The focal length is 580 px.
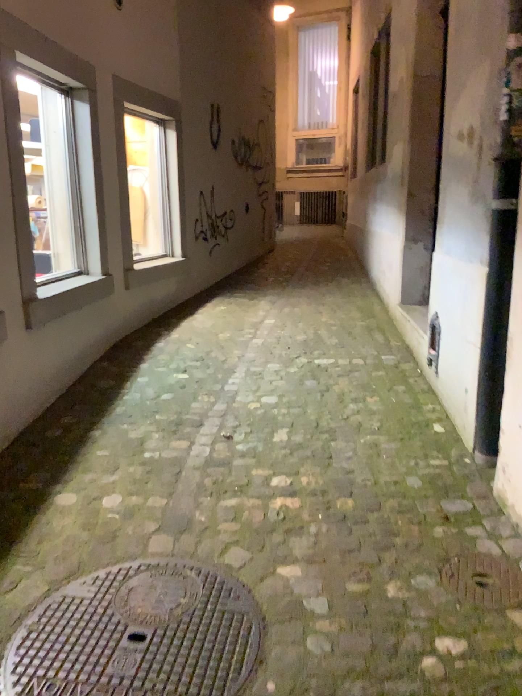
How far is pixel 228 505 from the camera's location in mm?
2223

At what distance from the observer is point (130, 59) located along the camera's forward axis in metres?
4.06

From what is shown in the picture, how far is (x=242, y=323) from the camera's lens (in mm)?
4559

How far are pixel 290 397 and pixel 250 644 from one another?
1707 millimetres

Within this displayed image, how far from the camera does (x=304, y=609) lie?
170cm

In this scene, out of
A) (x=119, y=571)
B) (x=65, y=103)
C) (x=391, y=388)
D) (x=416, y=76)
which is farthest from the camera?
(x=416, y=76)

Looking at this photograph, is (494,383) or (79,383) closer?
(494,383)

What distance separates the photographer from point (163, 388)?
3.35 meters

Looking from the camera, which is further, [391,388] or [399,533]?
[391,388]

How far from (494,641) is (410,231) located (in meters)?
3.30

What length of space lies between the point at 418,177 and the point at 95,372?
8.80 ft

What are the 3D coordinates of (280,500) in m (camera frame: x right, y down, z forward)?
(0.08, 0.62, 2.24)

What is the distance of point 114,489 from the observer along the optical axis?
92.1 inches

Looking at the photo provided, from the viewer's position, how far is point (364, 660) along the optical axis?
1.51 meters

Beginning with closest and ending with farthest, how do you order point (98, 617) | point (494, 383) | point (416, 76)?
1. point (98, 617)
2. point (494, 383)
3. point (416, 76)

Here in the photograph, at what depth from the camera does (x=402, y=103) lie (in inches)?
168

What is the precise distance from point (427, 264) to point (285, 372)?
1399 millimetres

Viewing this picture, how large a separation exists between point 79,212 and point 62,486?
218cm

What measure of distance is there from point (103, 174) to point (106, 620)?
2926mm

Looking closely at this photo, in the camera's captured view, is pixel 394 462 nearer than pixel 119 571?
No

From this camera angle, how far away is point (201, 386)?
3375 mm

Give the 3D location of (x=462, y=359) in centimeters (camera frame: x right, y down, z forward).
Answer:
(96, 9, 275)

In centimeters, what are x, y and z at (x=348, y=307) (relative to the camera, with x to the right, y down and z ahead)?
(76, -28, 497)
